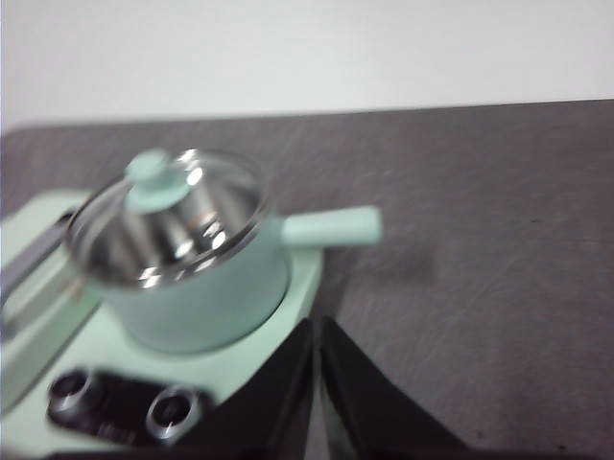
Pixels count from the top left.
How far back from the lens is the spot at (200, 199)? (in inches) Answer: approx. 13.7 in
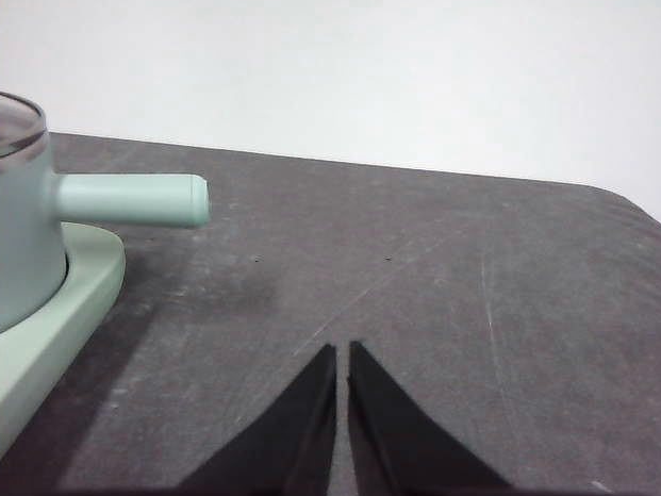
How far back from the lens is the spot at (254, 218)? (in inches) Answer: approx. 20.5 in
